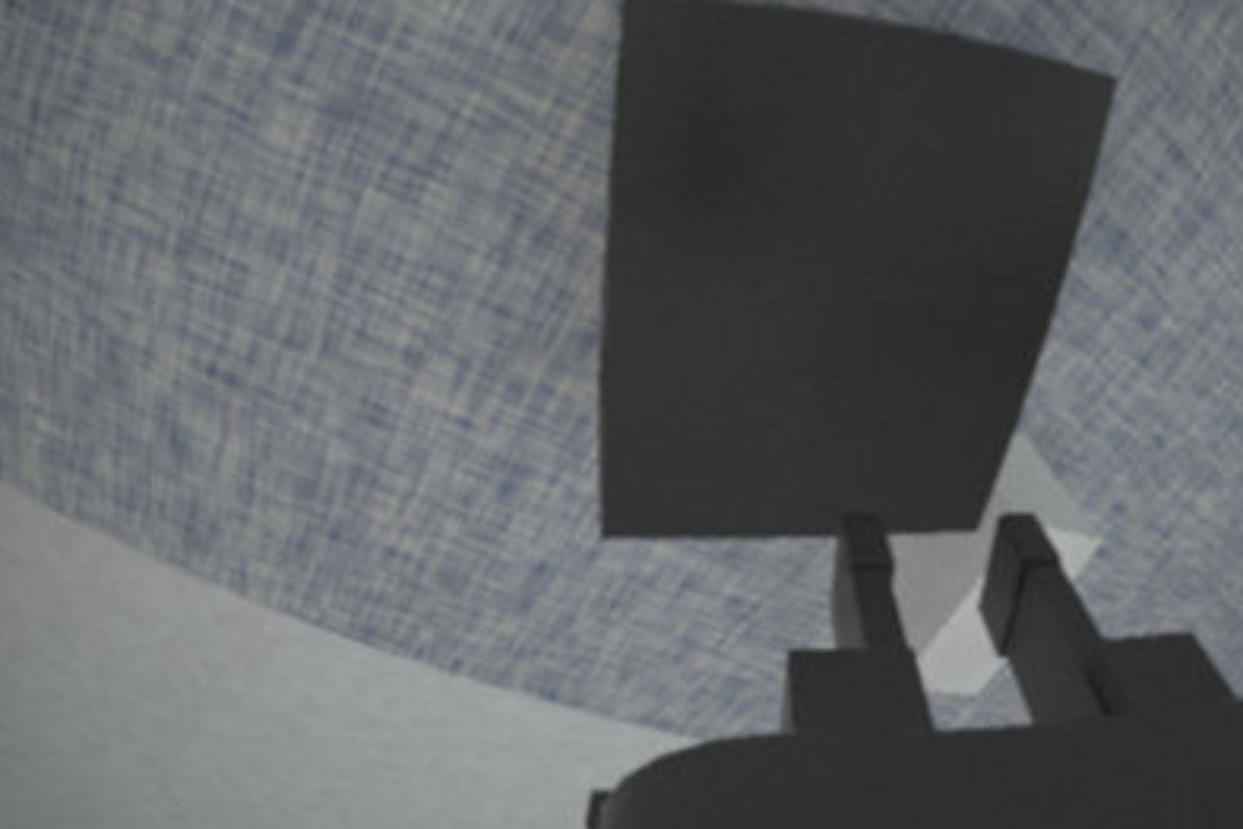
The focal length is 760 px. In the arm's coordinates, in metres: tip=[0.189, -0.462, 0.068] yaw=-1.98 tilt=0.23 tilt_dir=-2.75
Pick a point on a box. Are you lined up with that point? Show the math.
Box: pixel (827, 264)
Spot straight below the gripper: (805, 316)
Offset right in the picture ≈ 0.005 m
Offset up in the picture ≈ 0.016 m
Picture right, in the arm's axes = (cos(yaw), sin(yaw)) = (cos(-1.98), sin(-1.98)) = (-0.398, -0.917)
Picture up, in the arm's axes = (-sin(yaw), cos(yaw)) = (0.917, -0.398)
Move = offset right × picture right + offset up × picture up = 0.005 × (-0.398, -0.917) + 0.016 × (0.917, -0.398) = (0.013, -0.011) m
Goal = tip + move = (0.189, -0.462) + (0.013, -0.011) = (0.202, -0.473) m
Length of the move = √(0.013² + (-0.011)²) = 0.017 m
Lined up (within 0.02 m)? 0.017 < 0.02, so yes
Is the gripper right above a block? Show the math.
Block: pixel (959, 564)
Spot straight below the gripper: (805, 316)
Offset right in the picture ≈ 0.089 m
Offset up in the picture ≈ -0.139 m
Picture right, in the arm's axes = (cos(yaw), sin(yaw)) = (cos(-1.98), sin(-1.98)) = (-0.398, -0.917)
Picture up, in the arm's axes = (-sin(yaw), cos(yaw)) = (0.917, -0.398)
Move = offset right × picture right + offset up × picture up = 0.089 × (-0.398, -0.917) + (-0.139) × (0.917, -0.398) = (-0.163, -0.026) m
Goal = tip + move = (0.189, -0.462) + (-0.163, -0.026) = (0.026, -0.488) m
Length of the move = √((-0.163)² + (-0.026)²) = 0.165 m
Lined up (within 0.02 m)? 0.165 ≥ 0.02, so no
